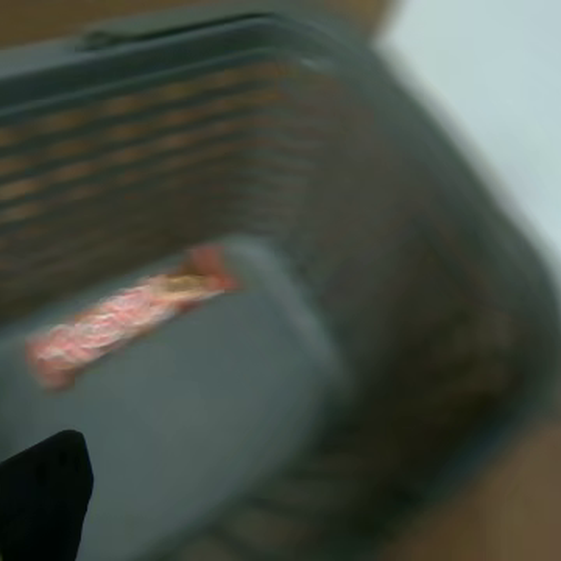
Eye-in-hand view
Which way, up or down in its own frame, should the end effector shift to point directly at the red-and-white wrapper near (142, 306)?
down
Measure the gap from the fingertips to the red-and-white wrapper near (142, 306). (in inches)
15.6 in
